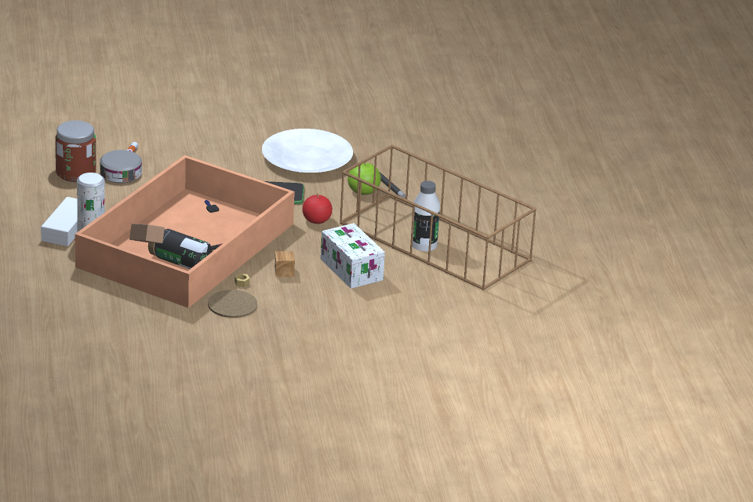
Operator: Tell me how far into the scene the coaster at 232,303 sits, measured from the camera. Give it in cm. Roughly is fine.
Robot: 513 centimeters.
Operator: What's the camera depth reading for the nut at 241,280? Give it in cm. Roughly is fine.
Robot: 518 centimeters.
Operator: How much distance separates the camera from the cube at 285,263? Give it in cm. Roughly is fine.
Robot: 521 centimeters.
